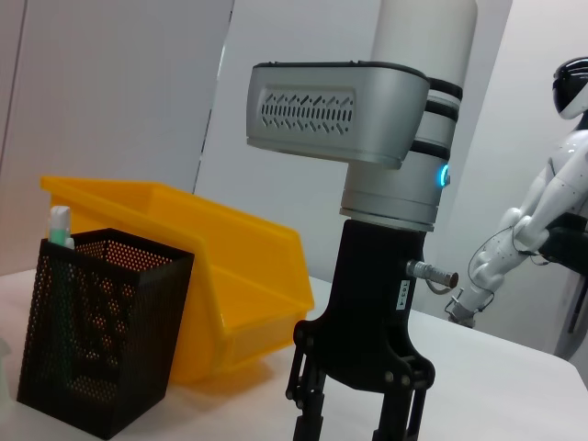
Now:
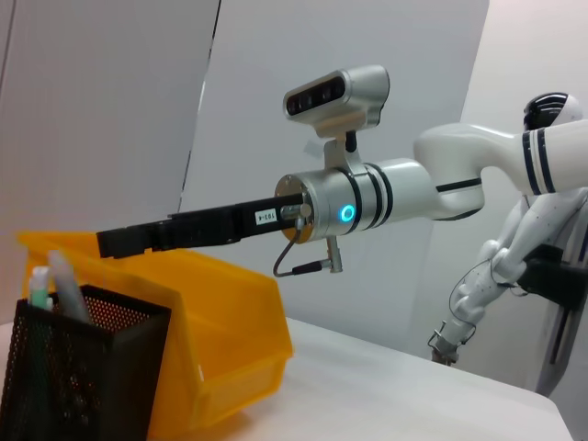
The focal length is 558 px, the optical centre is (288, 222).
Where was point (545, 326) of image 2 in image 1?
[564, 295]
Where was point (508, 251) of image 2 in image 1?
[531, 218]
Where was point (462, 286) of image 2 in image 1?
[482, 253]
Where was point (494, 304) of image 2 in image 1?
[514, 272]
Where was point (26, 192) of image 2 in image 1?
[48, 139]
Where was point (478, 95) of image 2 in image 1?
[506, 58]
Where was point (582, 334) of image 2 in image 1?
out of view
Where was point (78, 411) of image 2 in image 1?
[102, 349]
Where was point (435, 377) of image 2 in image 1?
[454, 337]
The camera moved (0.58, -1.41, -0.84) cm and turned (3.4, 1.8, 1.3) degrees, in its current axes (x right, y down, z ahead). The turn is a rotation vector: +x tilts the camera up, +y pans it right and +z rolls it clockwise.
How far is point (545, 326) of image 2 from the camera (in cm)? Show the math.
Same point in image 1: (564, 295)
Lens distortion: small
Without the rotation = (564, 295) rotated by (-3.4, -1.8, -1.3) degrees = (547, 322)
Parallax in y = 322 − 326 = -4 px, too small to triangulate
Depth ≈ 194.5 cm
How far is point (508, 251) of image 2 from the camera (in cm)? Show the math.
Same point in image 1: (531, 218)
Lens distortion: small
Without the rotation = (531, 218) rotated by (-3.4, -1.8, -1.3) degrees = (511, 246)
Parallax in y = 246 − 251 = -5 px, too small to triangulate
Depth ≈ 179.3 cm
